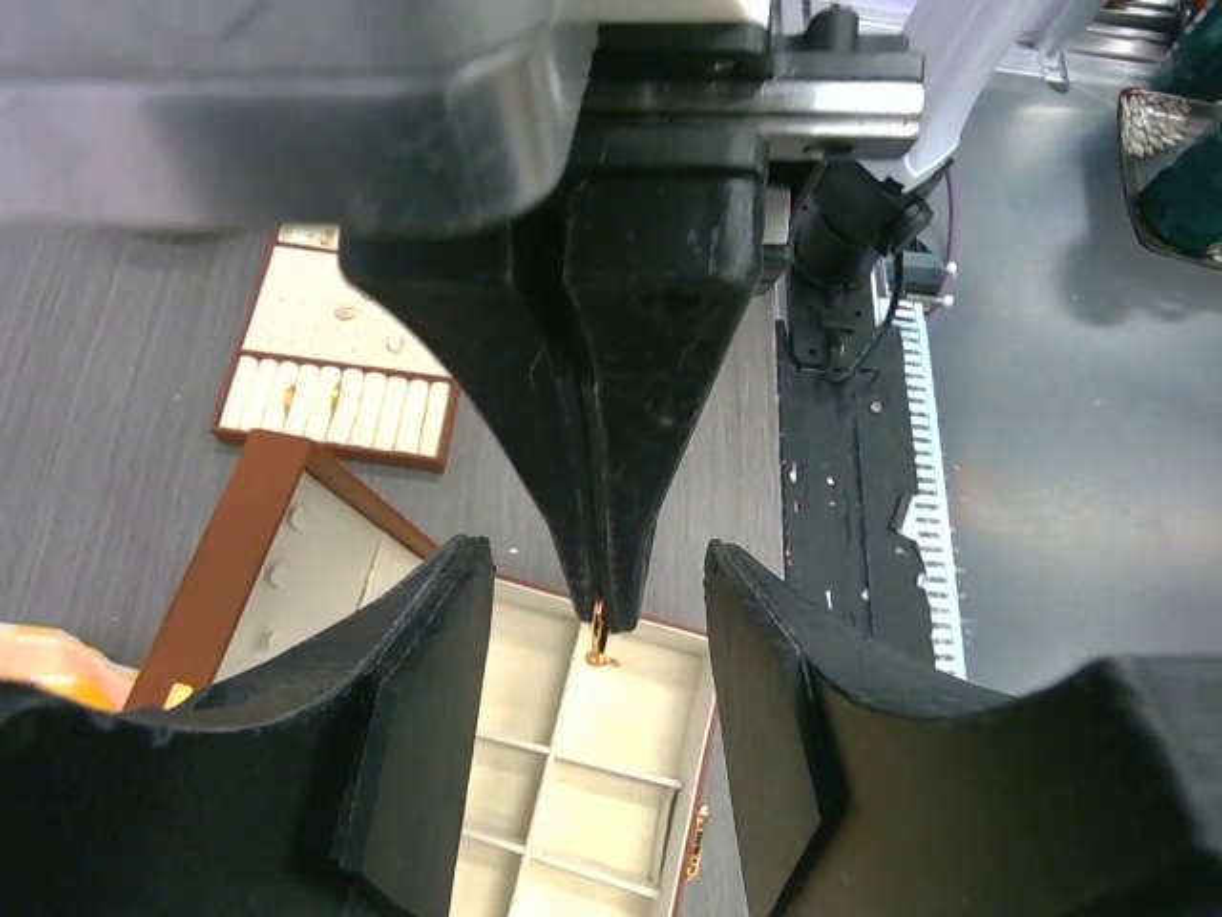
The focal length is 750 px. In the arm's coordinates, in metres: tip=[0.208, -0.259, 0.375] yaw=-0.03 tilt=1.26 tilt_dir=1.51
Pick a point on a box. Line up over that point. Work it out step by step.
Box: pixel (583, 822)
Spot straight below the gripper: (591, 569)
Error right in the picture ≈ 0.018 m
Error up in the picture ≈ -0.070 m
Picture right, in the arm's axes = (cos(yaw), sin(yaw)) = (cos(-0.03), sin(-0.03)) = (1.000, -0.030)
Picture up, in the arm's axes = (-sin(yaw), cos(yaw)) = (0.030, 1.000)
Move = error right · picture right + error up · picture up = 0.018 · (1.000, -0.030) + (-0.070) · (0.030, 1.000) = (0.016, -0.071) m
Goal = tip + move = (0.208, -0.259) + (0.016, -0.071) = (0.224, -0.330) m
Length of the move = √(0.016² + (-0.071)²) = 0.073 m
Already lined up (within 0.02 m)? 0.073 ≥ 0.02, so no
